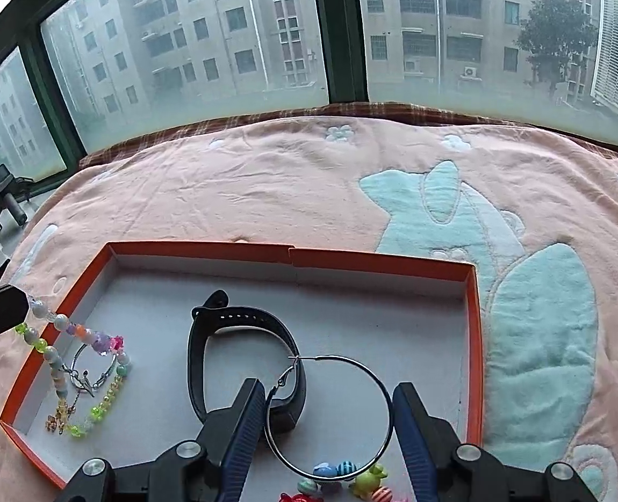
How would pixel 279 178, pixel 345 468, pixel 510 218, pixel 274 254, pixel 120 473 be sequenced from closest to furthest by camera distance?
pixel 120 473 → pixel 345 468 → pixel 274 254 → pixel 510 218 → pixel 279 178

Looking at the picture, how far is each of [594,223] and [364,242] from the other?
9.15 inches

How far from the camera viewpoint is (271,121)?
0.463 m

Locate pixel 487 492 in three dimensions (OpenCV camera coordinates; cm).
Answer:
(4.0, 5.3, 5.1)

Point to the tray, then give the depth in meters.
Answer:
(379, 257), 0.197 meters

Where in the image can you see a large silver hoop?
(382, 400)

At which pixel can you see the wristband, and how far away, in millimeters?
(239, 317), 202 millimeters

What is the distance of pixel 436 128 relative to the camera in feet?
1.301

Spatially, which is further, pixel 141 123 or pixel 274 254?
pixel 141 123

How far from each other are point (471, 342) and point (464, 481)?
107mm

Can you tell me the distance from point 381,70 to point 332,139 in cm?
14.5

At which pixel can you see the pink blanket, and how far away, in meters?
(272, 185), 0.344 meters

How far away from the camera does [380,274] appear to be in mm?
202

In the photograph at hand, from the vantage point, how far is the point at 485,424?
0.442 feet

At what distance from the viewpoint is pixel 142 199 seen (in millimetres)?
384

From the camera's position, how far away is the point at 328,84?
0.452m

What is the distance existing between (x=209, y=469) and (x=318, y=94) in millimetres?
508

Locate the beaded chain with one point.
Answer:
[57, 357]

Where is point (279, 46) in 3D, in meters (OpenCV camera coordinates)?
(-0.047, -0.313, 0.432)

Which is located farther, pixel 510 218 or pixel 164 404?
pixel 510 218

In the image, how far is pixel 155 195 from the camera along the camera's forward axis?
385mm

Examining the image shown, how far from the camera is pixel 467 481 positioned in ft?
0.194
